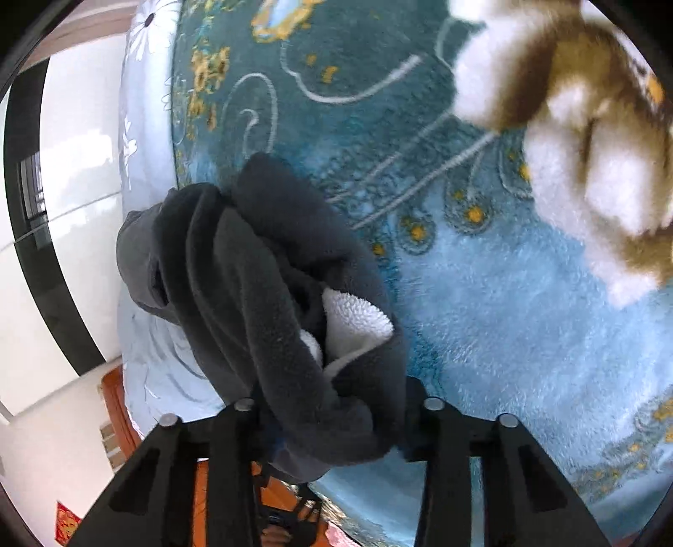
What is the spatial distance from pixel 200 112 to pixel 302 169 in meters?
0.205

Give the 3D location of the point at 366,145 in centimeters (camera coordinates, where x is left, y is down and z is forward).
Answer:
(-1.6, -7.2, 11.6)

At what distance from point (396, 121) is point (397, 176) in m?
0.027

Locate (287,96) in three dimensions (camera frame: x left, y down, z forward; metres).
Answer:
(0.032, -0.128, 0.135)

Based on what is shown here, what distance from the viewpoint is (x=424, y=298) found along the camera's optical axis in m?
0.129

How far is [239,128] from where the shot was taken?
184 mm

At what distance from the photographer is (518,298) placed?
3.63 inches

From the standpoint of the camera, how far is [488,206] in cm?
8.8

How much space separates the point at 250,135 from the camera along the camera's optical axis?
6.96 inches

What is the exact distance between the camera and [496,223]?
88 mm

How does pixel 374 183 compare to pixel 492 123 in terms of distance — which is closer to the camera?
pixel 492 123

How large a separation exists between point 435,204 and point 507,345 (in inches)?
2.97

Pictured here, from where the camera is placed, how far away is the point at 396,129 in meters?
0.101

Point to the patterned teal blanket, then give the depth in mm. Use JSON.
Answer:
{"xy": [504, 294], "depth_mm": 97}

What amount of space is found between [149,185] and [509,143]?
525mm

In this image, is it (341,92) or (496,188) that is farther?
(341,92)

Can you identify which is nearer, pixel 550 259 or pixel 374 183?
pixel 550 259

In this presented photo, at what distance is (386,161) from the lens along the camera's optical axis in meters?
0.112
